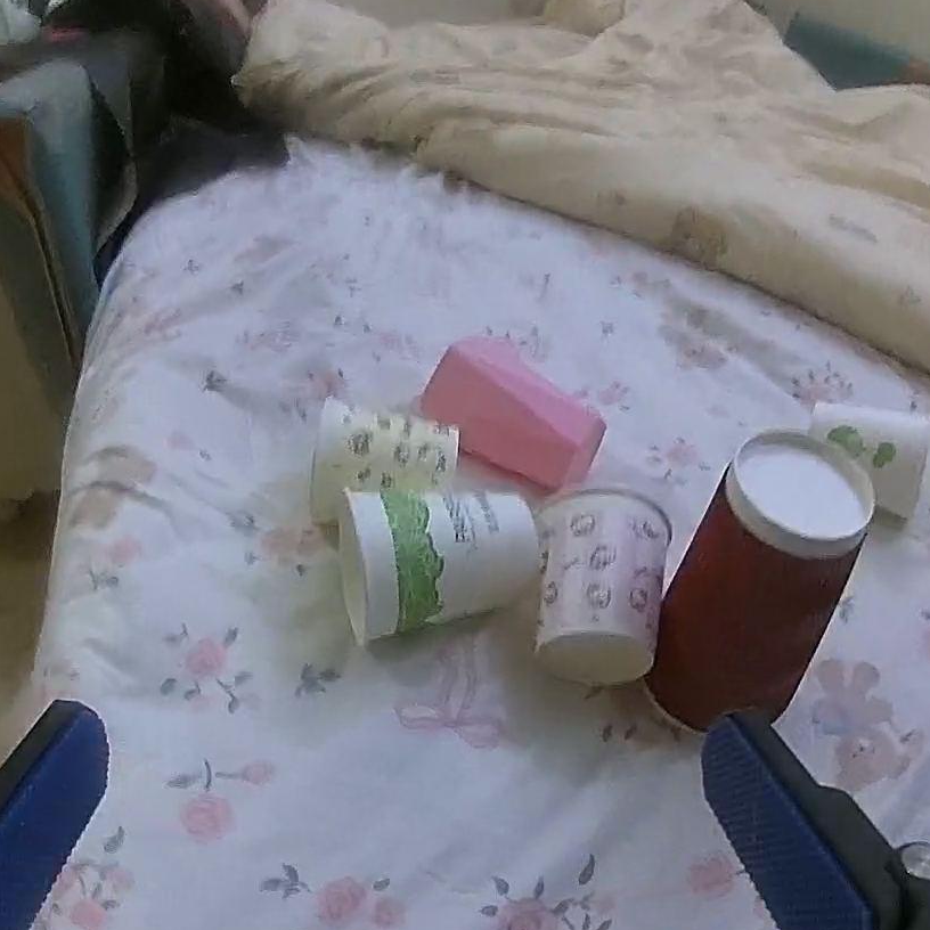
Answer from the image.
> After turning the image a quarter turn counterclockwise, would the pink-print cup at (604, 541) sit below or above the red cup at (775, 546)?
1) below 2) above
1
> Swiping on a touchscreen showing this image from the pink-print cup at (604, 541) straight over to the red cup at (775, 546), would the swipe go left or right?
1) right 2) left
1
